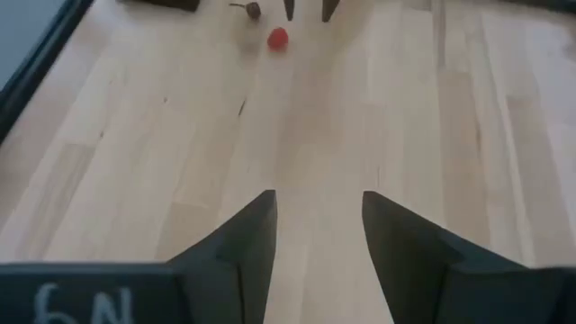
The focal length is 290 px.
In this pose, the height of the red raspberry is 15 mm.
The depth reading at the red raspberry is 370 mm.
